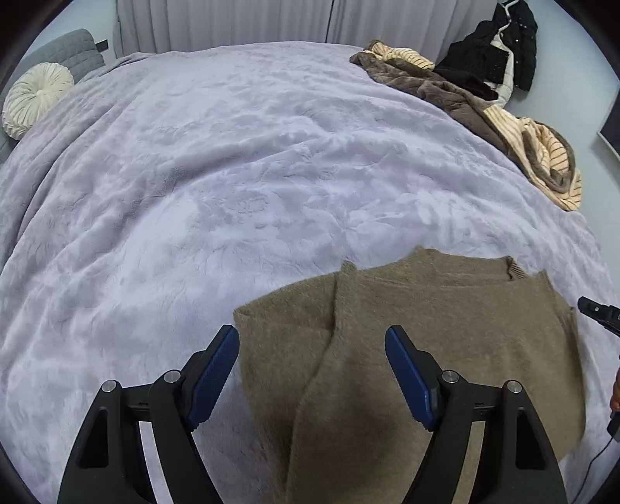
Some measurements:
> quick q: the lilac bedspread seen at column 233, row 194 under 11 cm from the cam? Return JSON.
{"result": false}
> quick q: point column 180, row 309 under 10 cm from the cam? Return JSON.
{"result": false}
> quick q: point column 412, row 383 under 10 cm from the cam? Return JSON.
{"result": true}
> quick q: point column 173, row 162 under 20 cm from the cam? Return JSON.
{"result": false}
> quick q: point column 313, row 421 under 8 cm from the cam? Return JSON.
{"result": false}
